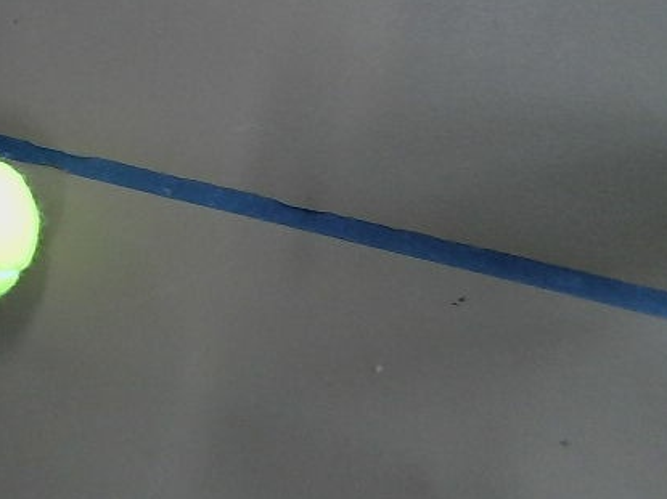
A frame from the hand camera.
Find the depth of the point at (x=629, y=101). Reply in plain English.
The z-distance from the camera to the point at (x=629, y=101) is 29.6 cm.
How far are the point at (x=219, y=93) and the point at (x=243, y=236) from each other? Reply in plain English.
The Euclidean distance from the point at (x=219, y=93) to the point at (x=243, y=236) measures 6.4 cm.
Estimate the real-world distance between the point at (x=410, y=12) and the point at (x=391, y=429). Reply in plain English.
Measured in 3D, the distance from the point at (x=410, y=12) to the point at (x=391, y=429) is 17.3 cm.
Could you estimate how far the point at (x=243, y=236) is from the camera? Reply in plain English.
The z-distance from the camera to the point at (x=243, y=236) is 31.6 cm.
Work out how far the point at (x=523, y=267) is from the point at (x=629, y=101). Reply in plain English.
Taking depth into account, the point at (x=523, y=267) and the point at (x=629, y=101) are 7.8 cm apart.
